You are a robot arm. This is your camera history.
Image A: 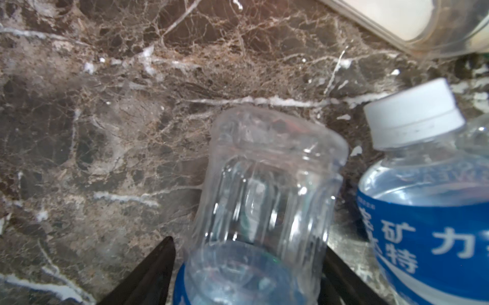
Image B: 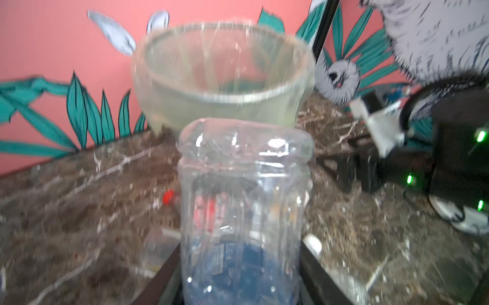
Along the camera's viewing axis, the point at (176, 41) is 13.1 inches out.
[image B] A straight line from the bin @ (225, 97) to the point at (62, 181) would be 19.7 inches long.
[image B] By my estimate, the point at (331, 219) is 15.9 inches from the camera.
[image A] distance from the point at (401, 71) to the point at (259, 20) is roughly 4.1 inches
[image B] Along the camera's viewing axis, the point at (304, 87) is 9.6 inches out.
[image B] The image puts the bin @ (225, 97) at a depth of 7.7 inches.
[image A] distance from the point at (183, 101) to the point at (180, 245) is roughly 3.7 inches
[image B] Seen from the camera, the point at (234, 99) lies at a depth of 7.8 inches.
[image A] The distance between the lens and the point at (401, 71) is 4.6 inches.
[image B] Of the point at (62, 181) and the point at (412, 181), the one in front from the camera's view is the point at (412, 181).
